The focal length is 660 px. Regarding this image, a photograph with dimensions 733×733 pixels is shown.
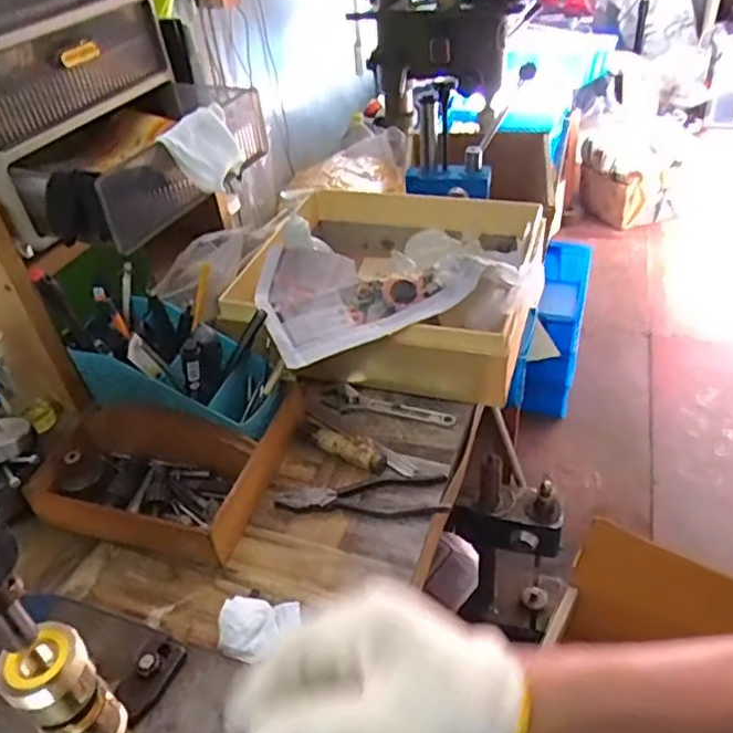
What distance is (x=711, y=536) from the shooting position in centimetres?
148.2

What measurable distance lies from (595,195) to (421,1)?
1129 millimetres

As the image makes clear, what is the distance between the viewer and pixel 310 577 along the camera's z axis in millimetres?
546

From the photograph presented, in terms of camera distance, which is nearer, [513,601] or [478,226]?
[478,226]

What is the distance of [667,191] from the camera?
2.310m

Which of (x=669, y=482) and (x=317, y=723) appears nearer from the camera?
(x=317, y=723)

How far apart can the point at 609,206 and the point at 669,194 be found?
8.35 inches

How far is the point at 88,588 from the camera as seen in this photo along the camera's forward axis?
0.557m

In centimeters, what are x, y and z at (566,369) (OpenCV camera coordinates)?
(48.3, 0.8, 159.0)

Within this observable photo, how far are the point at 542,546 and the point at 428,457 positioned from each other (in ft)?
1.500

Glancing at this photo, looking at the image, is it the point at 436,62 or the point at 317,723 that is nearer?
the point at 317,723

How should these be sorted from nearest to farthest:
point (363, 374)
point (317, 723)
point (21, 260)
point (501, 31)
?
1. point (317, 723)
2. point (21, 260)
3. point (363, 374)
4. point (501, 31)

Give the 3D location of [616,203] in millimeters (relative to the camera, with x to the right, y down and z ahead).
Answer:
(878, -571, 2321)

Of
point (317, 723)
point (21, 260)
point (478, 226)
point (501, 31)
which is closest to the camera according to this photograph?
point (317, 723)

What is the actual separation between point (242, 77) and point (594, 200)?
1445 mm

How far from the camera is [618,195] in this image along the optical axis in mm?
2293

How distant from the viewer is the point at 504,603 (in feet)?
4.062

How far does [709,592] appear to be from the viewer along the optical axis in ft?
2.412

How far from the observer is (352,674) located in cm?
32.7

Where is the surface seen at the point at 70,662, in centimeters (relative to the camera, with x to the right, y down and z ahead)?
(-15.7, 15.7, 34.8)

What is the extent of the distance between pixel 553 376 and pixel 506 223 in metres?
0.839

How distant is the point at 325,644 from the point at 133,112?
0.654m

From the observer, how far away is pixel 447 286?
2.128 feet
